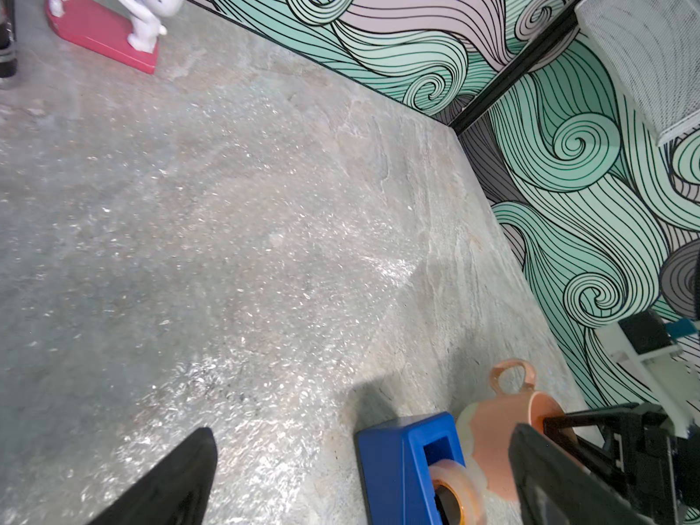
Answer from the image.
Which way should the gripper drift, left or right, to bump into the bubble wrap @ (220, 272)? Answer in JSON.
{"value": "left"}
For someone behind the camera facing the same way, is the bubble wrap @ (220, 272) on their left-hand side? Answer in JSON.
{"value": "yes"}
